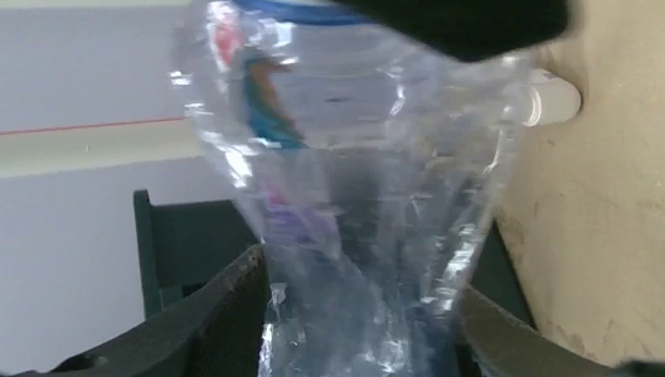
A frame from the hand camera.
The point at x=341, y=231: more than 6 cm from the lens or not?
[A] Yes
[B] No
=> A
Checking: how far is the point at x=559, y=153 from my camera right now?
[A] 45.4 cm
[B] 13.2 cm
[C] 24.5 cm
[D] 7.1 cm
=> A
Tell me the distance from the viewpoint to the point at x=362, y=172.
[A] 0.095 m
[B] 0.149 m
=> A
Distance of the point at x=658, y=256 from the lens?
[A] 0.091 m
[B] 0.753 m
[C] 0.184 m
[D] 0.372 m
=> D
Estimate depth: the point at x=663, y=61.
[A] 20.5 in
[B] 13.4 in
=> B
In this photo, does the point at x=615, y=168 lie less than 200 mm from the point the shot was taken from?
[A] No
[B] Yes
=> A
